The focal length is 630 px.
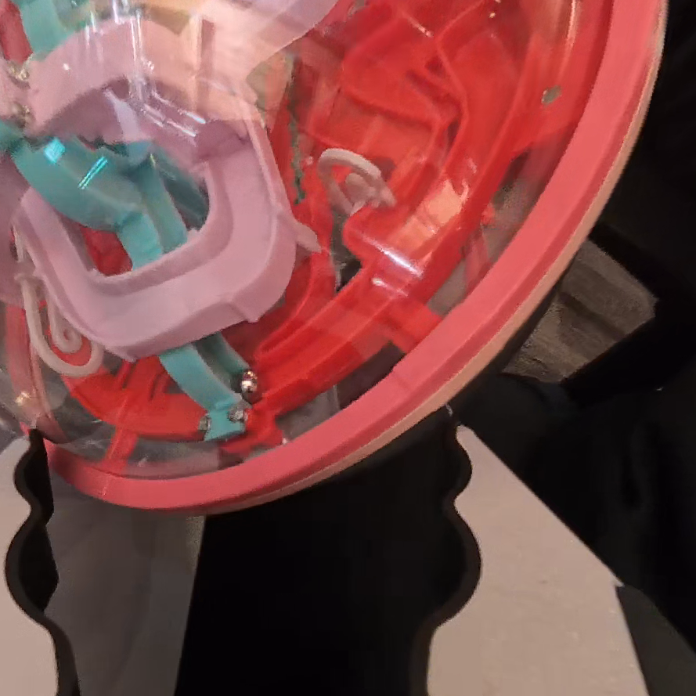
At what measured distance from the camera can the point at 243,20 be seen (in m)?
0.100

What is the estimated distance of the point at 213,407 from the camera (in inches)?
3.97

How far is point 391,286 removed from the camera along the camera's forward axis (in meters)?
0.100

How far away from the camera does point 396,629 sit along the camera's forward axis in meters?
0.274

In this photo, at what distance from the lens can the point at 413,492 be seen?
324mm

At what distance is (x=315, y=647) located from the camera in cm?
23.9

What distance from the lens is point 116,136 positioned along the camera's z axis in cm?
9.7

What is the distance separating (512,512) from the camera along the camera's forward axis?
104 mm

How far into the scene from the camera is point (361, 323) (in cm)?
10.0
